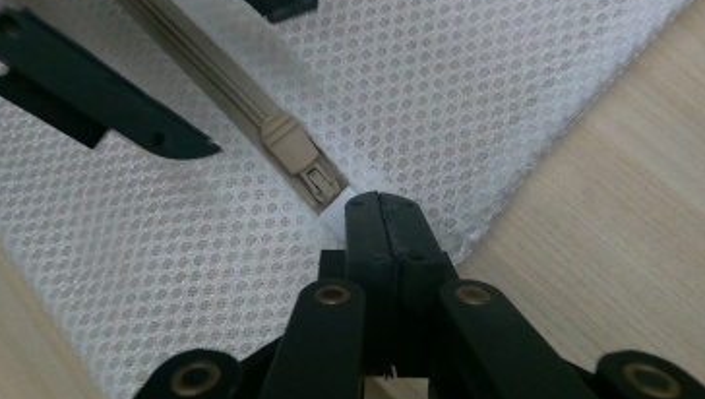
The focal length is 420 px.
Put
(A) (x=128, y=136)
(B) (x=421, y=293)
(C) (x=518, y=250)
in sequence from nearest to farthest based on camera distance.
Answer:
(B) (x=421, y=293)
(A) (x=128, y=136)
(C) (x=518, y=250)

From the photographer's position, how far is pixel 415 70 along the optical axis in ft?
0.386

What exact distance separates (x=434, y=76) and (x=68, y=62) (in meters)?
0.086

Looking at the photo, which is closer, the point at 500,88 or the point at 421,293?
the point at 421,293

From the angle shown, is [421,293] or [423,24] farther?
[423,24]

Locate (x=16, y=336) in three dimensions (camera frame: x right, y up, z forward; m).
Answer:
(-0.096, -0.039, 0.117)

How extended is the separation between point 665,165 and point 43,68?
14.5 centimetres

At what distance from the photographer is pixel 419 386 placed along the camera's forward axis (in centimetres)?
10.6

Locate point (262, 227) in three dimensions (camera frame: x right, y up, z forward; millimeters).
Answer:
(-25, -8, 115)

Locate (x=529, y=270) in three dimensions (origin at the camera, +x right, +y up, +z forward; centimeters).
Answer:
(4.6, -1.8, 10.9)

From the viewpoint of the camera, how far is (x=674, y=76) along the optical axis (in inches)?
4.51

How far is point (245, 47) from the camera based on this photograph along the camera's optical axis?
0.405ft

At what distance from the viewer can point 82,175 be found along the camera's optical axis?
0.398 feet

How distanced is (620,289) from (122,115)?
12.4 cm

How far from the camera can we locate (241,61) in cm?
12.3

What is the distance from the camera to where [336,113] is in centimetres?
11.8

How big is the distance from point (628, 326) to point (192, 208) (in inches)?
4.63

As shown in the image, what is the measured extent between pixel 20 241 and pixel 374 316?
11.6 centimetres

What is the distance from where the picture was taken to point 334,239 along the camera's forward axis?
108mm

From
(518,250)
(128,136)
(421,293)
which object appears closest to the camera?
(421,293)

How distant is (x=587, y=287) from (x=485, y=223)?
3.0 centimetres

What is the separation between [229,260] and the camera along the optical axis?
0.114m

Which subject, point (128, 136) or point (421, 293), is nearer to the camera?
point (421, 293)
